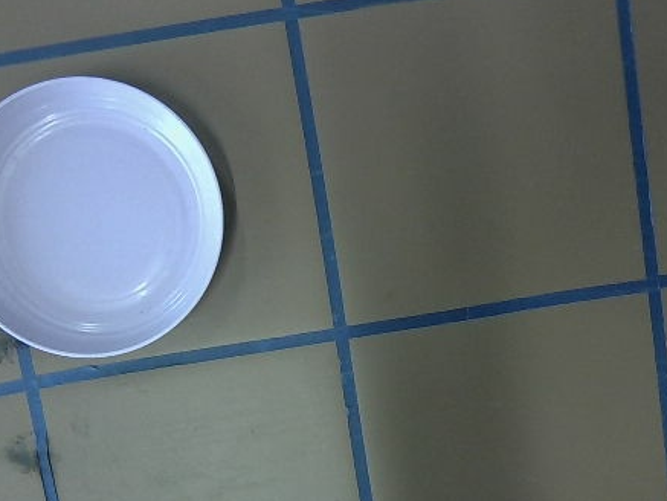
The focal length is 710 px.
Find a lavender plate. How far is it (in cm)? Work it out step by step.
Location: (86, 214)
Edges: (83, 77), (83, 358)
Apparent size = 358 - 77 = 281 px
Physical size ≈ 19.8 cm
Distance from the camera = focal length * physical size / apparent size = 710 * 19.8 / 281 = 50.0 cm
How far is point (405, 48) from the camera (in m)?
0.516
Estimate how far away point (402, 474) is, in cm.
54.4
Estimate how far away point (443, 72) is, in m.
0.518
